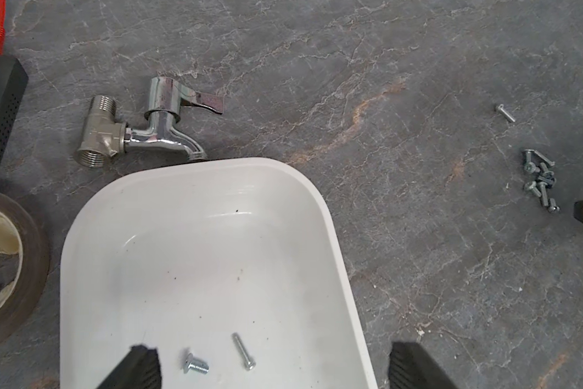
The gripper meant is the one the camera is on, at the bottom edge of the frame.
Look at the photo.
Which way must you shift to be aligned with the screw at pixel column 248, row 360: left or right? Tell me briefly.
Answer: Left, no doubt.
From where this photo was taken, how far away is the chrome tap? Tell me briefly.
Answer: Maybe 11.0 in.
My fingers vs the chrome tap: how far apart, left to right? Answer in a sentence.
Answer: My estimate is 4.8 in left.
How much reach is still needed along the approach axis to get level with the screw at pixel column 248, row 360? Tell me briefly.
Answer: Close to 4.1 in.
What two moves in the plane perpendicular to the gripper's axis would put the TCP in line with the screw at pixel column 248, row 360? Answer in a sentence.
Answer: Move 0.6 in left and 5.6 in down.
